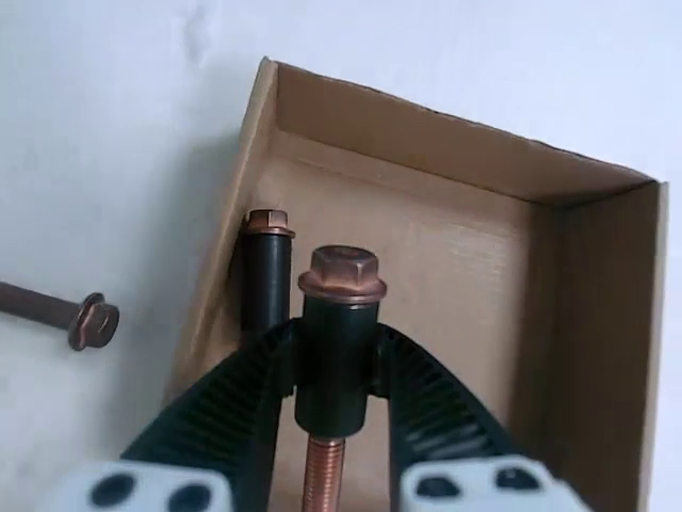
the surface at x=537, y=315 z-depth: 20.9 cm
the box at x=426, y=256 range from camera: 20.1 cm
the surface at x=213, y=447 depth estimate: 8.4 cm
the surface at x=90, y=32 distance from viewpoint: 18.6 cm
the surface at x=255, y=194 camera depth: 18.8 cm
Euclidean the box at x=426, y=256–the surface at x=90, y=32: 16.0 cm
